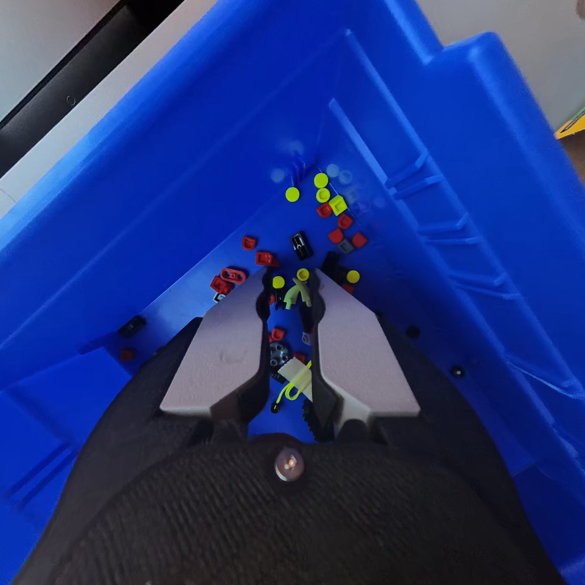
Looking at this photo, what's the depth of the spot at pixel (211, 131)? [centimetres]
6.8 cm
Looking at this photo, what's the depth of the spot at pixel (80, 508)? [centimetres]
4.7 cm
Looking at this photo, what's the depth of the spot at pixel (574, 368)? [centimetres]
8.1 cm
